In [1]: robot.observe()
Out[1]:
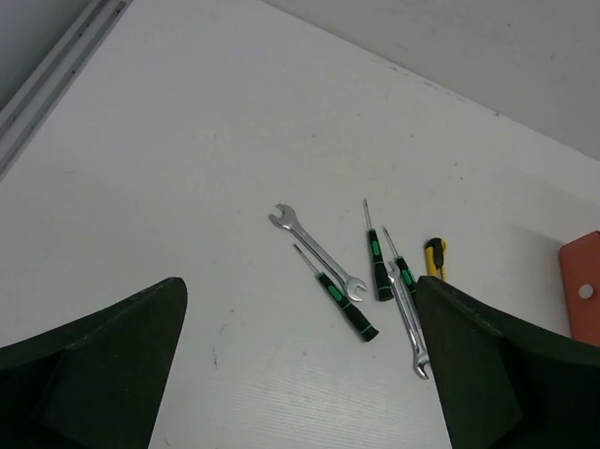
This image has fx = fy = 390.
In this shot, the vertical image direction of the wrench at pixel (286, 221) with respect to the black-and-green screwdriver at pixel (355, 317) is up.
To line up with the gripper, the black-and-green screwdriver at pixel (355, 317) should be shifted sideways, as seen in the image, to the left.
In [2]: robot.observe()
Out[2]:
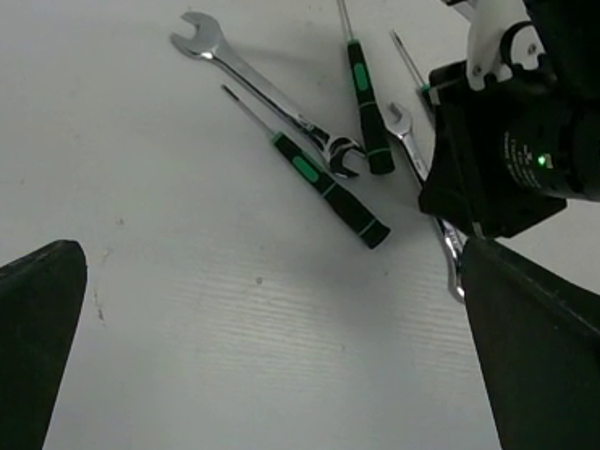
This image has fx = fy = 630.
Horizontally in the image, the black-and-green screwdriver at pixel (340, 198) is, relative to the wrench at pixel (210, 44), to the right.
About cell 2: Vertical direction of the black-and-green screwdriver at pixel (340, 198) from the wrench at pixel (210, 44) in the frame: down
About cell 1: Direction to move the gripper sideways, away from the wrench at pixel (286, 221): right.
